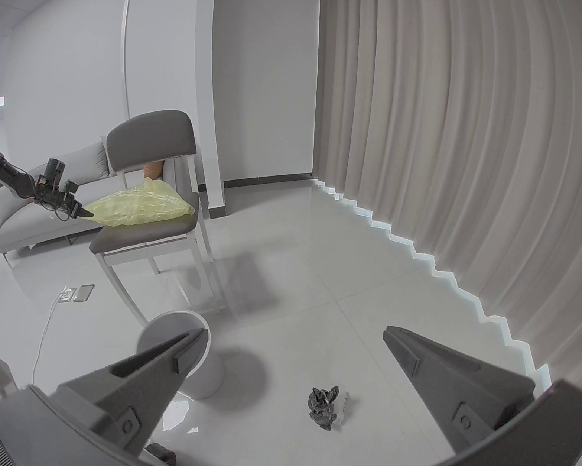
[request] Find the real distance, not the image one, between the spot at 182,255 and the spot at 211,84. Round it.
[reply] The distance of the spot at 182,255 from the spot at 211,84 is about 45 inches.
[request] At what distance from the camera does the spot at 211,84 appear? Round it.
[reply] From the viewpoint of this photo, the spot at 211,84 is 41 inches away.
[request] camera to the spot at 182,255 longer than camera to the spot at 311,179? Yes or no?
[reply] no
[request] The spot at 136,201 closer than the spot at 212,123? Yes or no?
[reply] yes
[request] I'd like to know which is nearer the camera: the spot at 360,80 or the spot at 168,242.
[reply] Of the spot at 360,80 and the spot at 168,242, the shallower in depth is the spot at 168,242.
